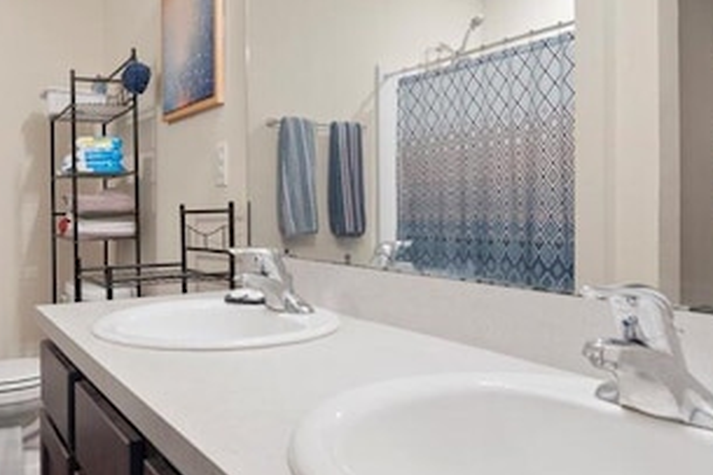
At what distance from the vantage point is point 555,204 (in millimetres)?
976

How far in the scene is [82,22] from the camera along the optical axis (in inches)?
107

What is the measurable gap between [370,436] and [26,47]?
2626mm

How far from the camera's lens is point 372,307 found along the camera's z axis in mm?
1288

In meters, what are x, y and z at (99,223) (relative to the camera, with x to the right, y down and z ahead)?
(-0.95, -0.05, 2.22)

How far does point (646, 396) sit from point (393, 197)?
25.5 inches

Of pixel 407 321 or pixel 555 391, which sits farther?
pixel 407 321

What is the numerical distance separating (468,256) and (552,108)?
0.27 metres

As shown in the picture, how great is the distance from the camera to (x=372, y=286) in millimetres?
1291

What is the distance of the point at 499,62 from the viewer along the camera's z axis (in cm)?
105

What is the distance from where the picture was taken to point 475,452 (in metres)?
0.76

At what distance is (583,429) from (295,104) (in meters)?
1.01

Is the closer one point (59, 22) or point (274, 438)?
point (274, 438)

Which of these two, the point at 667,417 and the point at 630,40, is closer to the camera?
the point at 667,417

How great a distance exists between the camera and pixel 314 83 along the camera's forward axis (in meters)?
1.44

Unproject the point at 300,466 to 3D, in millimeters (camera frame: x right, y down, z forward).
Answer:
(-51, 186, 534)

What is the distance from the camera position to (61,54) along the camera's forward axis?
268 cm

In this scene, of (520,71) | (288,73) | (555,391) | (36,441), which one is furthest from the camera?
(36,441)

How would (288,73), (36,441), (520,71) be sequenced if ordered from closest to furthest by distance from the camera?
(520,71) < (288,73) < (36,441)

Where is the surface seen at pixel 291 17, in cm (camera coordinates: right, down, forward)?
(-16, -53, 149)

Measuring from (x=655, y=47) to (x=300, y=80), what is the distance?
824mm

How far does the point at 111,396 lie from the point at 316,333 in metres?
0.36

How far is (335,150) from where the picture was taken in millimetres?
1387
